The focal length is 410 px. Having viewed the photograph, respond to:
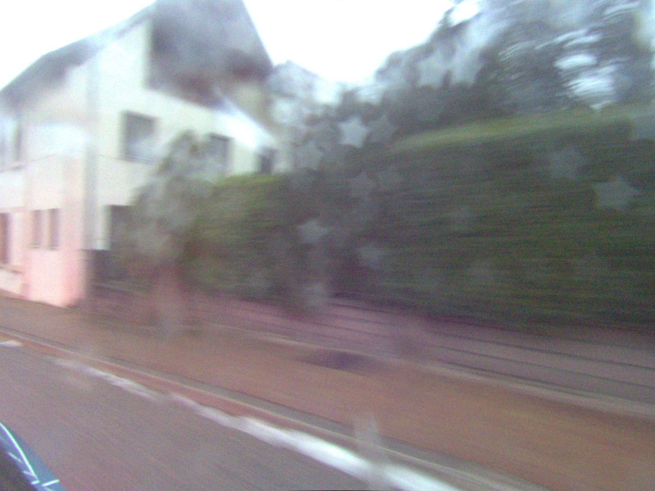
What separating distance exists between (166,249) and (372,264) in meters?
3.74

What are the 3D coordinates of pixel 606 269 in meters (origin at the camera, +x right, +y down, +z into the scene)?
(2.21, 0.19, 3.16)

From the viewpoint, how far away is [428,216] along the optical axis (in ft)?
13.7

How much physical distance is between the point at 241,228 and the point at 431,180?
3.03 m

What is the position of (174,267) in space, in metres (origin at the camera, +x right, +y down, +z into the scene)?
(-2.52, 0.36, 6.84)

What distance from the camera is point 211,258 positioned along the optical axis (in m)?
6.61

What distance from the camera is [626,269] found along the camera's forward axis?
306 centimetres

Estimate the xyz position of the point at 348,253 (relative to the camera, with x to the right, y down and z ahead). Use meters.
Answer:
(0.25, 0.10, 4.88)

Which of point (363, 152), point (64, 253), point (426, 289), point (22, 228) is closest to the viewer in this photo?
point (426, 289)

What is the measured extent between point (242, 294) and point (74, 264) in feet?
20.9

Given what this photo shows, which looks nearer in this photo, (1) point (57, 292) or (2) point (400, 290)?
(2) point (400, 290)

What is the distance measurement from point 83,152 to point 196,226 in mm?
5471

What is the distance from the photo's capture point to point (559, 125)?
3419mm

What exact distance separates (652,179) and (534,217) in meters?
0.86

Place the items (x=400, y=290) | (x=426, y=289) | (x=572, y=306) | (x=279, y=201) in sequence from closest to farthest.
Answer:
(x=572, y=306) → (x=426, y=289) → (x=400, y=290) → (x=279, y=201)

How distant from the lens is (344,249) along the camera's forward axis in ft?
15.9

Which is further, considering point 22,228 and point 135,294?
point 22,228

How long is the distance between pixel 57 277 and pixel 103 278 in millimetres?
2089

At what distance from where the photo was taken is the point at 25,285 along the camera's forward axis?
463 inches

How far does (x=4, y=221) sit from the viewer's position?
14.2 metres

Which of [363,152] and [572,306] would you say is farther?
[363,152]

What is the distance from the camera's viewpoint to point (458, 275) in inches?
155

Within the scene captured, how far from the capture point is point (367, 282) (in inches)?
186
